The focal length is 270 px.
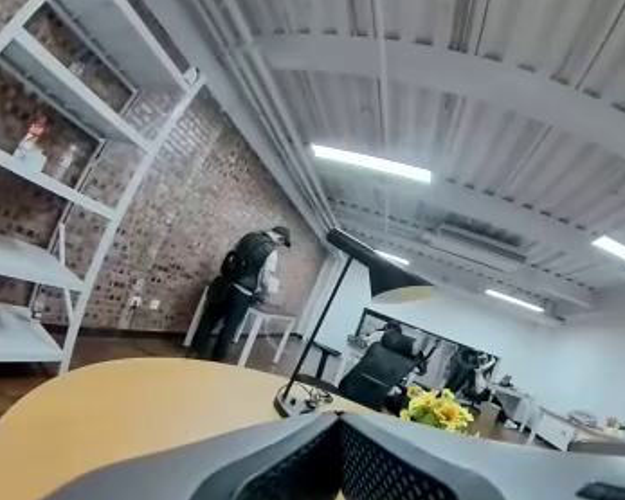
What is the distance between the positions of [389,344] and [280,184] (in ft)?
8.481

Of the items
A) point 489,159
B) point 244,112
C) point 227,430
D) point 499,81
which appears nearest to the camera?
point 227,430

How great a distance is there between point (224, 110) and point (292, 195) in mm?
1772

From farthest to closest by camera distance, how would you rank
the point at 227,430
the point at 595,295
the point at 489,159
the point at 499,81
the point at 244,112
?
the point at 595,295 → the point at 244,112 → the point at 489,159 → the point at 499,81 → the point at 227,430

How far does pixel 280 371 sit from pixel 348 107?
309.7 cm

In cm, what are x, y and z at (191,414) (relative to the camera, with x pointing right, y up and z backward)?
(-22.5, -29.4, -42.9)

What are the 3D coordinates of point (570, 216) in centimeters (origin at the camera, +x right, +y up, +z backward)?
(285.0, 42.8, -228.2)

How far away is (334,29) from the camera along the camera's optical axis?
1.819 m

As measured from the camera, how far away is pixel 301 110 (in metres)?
2.949

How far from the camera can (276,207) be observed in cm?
392.7

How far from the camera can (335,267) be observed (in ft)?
18.339

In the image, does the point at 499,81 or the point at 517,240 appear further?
the point at 517,240

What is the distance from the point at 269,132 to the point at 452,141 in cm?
189.5

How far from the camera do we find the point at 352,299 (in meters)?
5.621

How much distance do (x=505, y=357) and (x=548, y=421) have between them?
1.465 meters

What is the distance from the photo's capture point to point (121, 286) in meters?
2.050

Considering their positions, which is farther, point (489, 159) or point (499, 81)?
point (489, 159)

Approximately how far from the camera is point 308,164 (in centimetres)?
328.6

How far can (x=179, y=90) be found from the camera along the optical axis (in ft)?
4.716

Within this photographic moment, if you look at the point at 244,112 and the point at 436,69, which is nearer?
the point at 436,69

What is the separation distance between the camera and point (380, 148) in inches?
118.22

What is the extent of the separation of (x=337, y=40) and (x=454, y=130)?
1.288 meters

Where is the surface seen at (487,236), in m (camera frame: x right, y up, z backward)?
(2.573, 0.232, -3.558)
